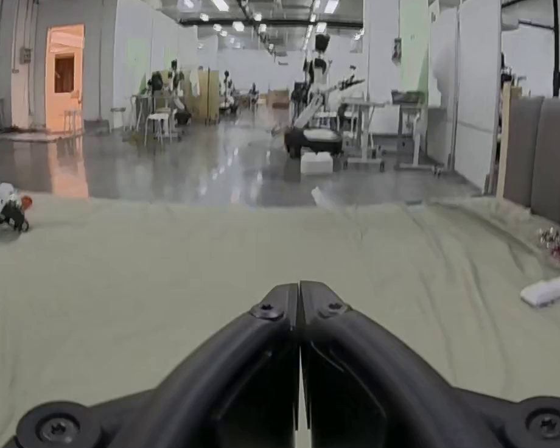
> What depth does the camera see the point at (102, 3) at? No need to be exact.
It's roughly 541 centimetres from the lens.
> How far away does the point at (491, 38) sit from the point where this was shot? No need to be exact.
Maybe 209 centimetres.
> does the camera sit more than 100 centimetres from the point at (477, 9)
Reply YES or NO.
YES
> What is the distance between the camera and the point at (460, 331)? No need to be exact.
Roughly 48 centimetres from the viewpoint.
